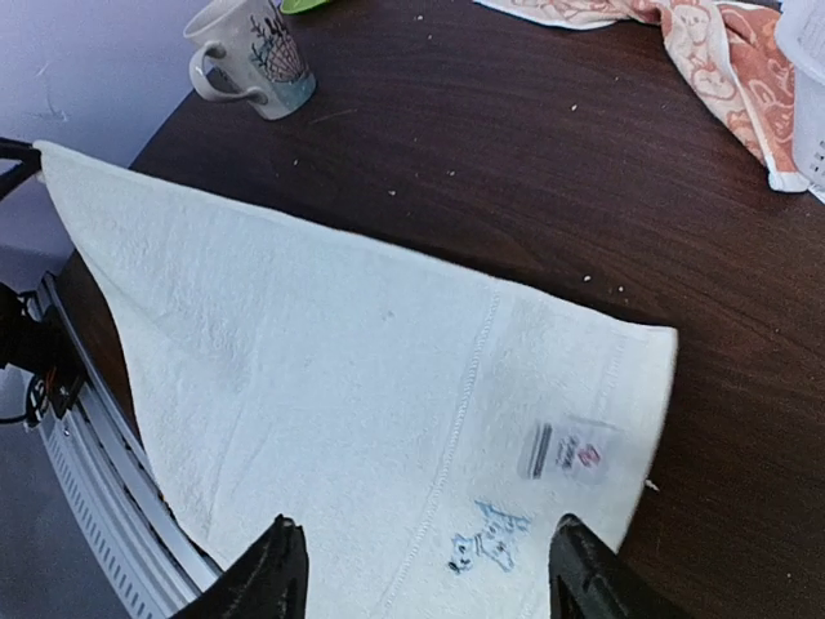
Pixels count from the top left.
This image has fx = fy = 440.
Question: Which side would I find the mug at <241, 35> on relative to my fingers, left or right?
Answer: I'd say left.

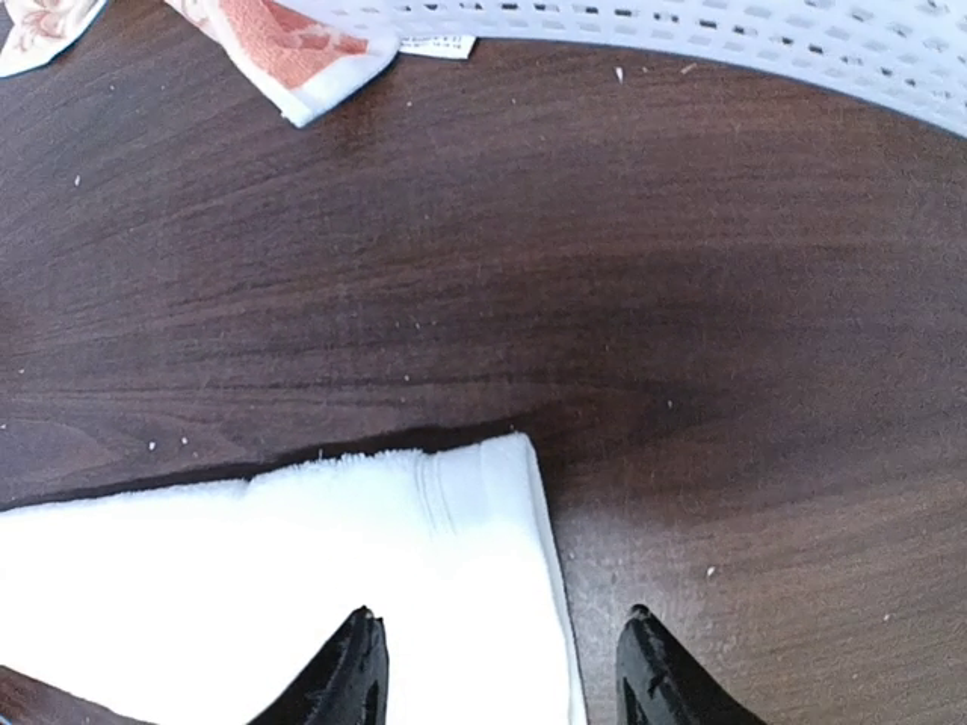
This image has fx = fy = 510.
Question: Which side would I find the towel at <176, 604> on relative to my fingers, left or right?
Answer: I'd say left.

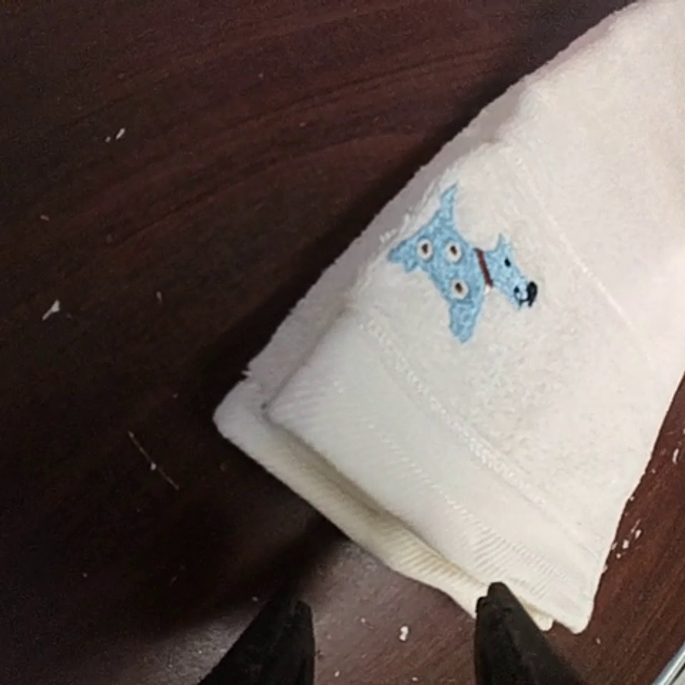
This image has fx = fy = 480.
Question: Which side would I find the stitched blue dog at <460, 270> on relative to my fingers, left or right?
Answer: I'd say right.

